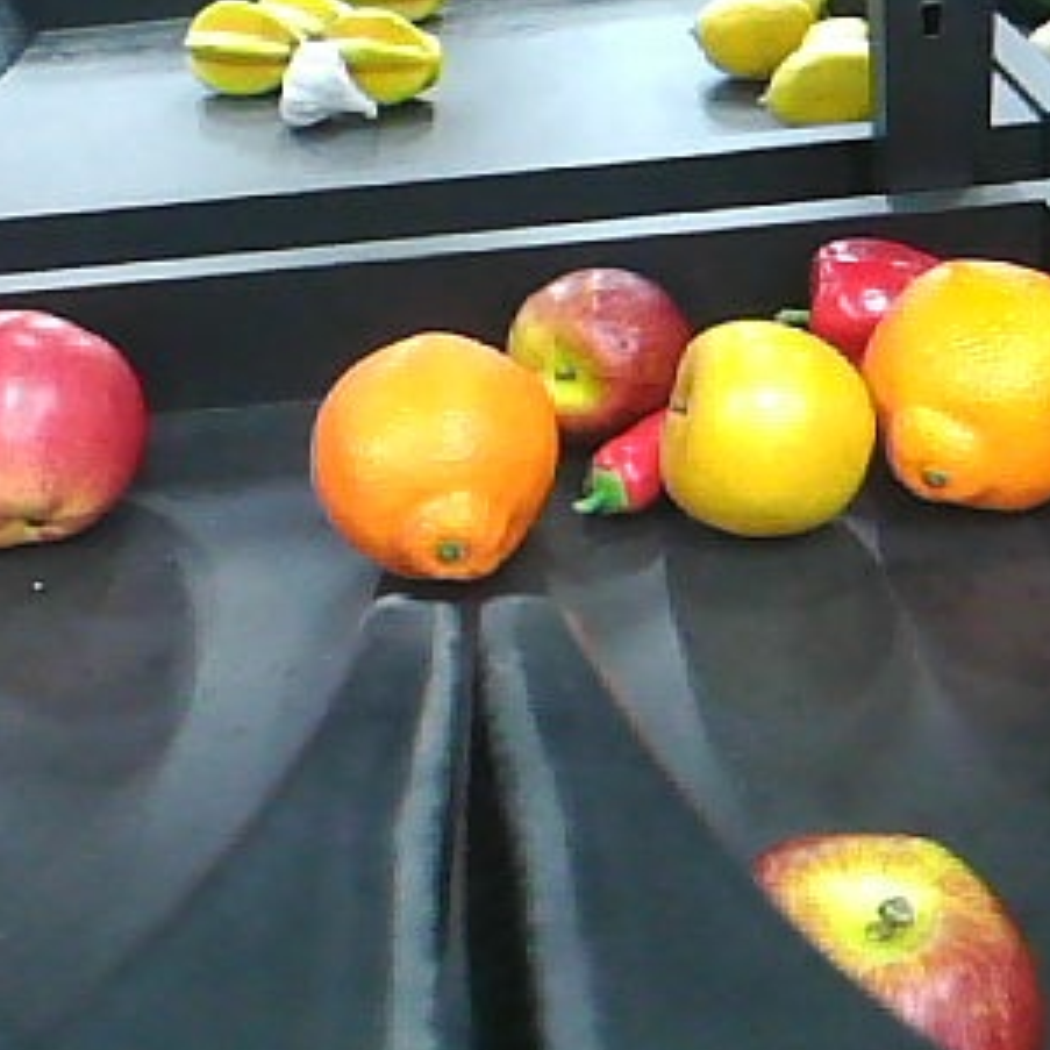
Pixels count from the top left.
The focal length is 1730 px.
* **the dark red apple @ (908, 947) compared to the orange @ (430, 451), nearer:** The dark red apple.
